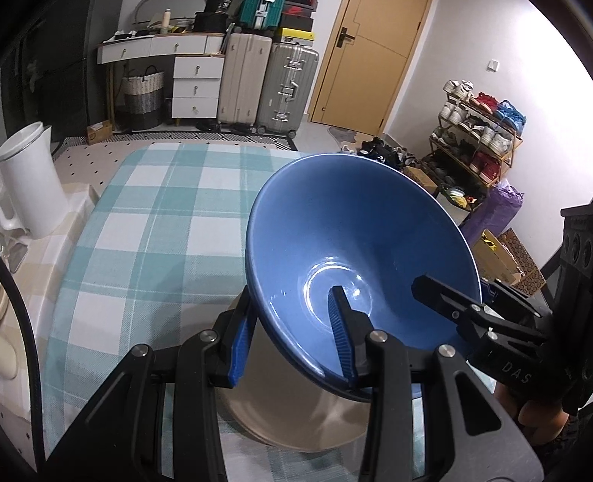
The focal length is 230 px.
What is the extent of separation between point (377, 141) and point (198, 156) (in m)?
2.73

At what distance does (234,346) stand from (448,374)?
0.07 metres

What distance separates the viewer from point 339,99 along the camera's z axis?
2.86 metres

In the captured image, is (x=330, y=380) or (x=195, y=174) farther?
(x=195, y=174)

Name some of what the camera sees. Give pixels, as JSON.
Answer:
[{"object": "white kettle", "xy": [30, 182]}]

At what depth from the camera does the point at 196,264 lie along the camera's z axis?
0.39 metres

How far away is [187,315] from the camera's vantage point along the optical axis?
0.32 meters

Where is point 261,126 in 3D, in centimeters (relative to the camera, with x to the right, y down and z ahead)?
(-37.2, -121.5, 224.0)

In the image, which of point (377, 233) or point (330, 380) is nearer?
point (330, 380)

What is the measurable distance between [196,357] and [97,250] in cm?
44.4

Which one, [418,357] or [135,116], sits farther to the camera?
[135,116]

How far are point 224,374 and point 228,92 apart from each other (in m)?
2.41

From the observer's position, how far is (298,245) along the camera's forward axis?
6.96 inches

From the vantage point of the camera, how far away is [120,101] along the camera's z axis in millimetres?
1667

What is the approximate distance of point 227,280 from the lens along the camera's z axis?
38.7cm

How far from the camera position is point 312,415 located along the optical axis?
24.9cm

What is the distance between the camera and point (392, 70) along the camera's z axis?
8.414 ft

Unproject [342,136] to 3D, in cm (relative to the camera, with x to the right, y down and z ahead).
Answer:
(63.2, -142.1, 289.2)
